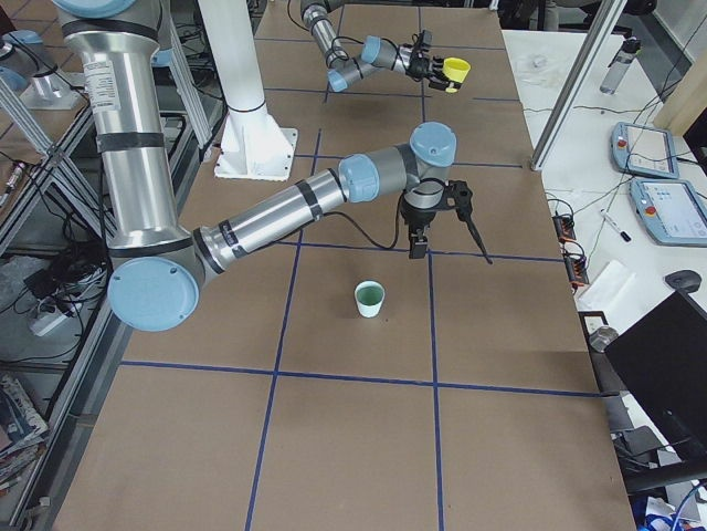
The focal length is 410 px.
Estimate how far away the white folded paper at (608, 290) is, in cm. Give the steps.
Real size ≈ 11.7 cm
Edges: (590, 283), (626, 296)
Size in pixels = √((626 - 590)² + (296 - 283)²) = 38 px
Distance = focal length · real size / size in pixels = 410 · 11.7 / 38 = 126.2 cm
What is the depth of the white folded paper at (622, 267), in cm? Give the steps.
Real size ≈ 8.7 cm
Edges: (609, 261), (635, 273)
Size in pixels = √((635 - 609)² + (273 - 261)²) = 29 px
Distance = focal length · real size / size in pixels = 410 · 8.7 / 29 = 123.0 cm
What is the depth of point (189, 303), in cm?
60.0
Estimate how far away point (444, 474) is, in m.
0.894
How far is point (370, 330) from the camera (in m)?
1.089
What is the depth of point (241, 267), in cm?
120.3
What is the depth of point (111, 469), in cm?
90.0
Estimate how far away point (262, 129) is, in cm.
135.4
